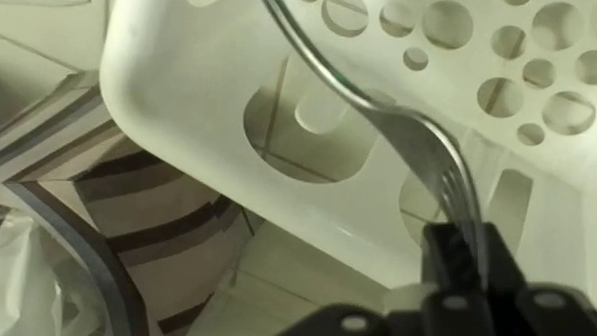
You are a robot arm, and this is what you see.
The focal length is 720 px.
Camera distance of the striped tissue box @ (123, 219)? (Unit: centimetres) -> approximately 34.6 centimetres
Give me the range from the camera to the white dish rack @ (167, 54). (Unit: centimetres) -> approximately 30.7 centimetres
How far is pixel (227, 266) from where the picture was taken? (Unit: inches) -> approximately 16.5 inches
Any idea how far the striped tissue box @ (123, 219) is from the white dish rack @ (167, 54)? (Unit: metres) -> approximately 0.086 metres
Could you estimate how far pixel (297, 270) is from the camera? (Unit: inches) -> approximately 19.7 inches
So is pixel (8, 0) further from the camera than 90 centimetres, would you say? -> no
